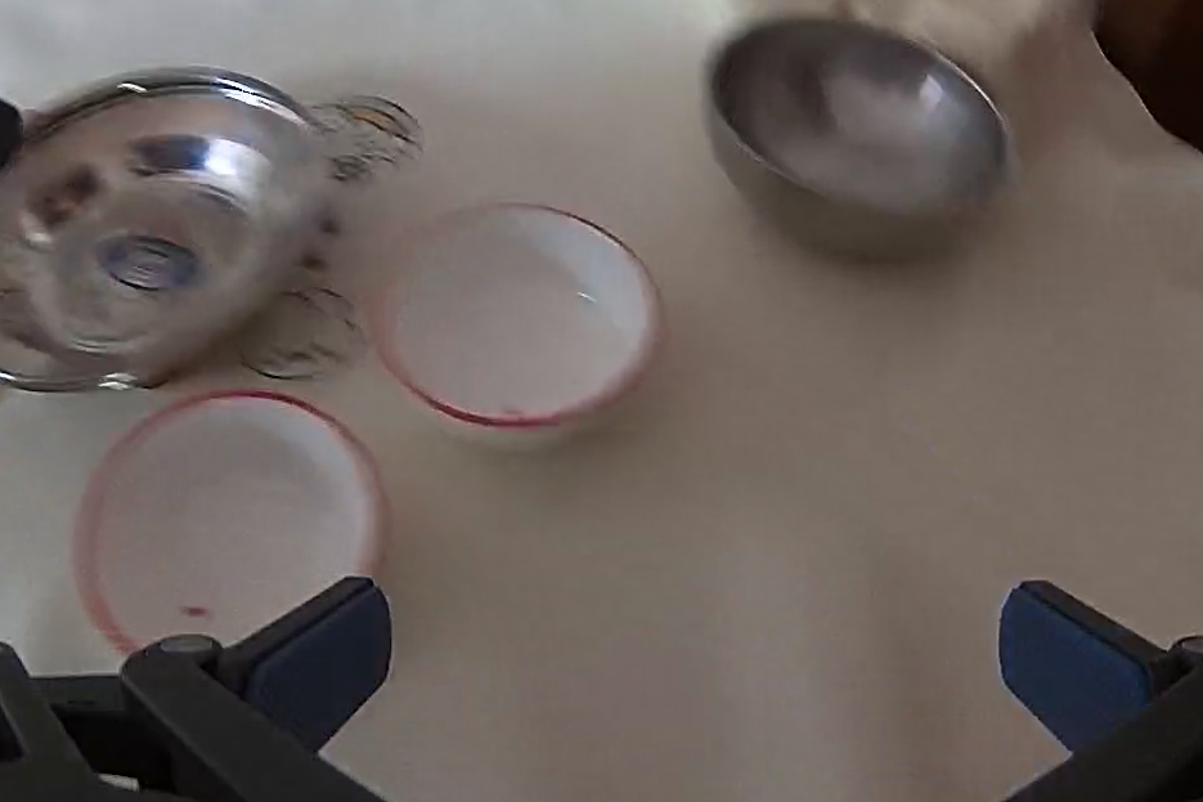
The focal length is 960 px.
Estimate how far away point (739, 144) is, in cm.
33.5
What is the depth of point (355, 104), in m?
0.39
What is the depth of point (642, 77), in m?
0.43
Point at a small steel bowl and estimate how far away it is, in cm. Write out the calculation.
Pixel: (858, 139)
Opposite edges: (708, 91), (996, 187)
Apparent span = √((996 − 708)² + (187 − 91)²) = 304 px
True span ≈ 11.6 cm
Depth = focal length × true span / apparent span = 960 × 11.6 / 304 = 36.6 cm
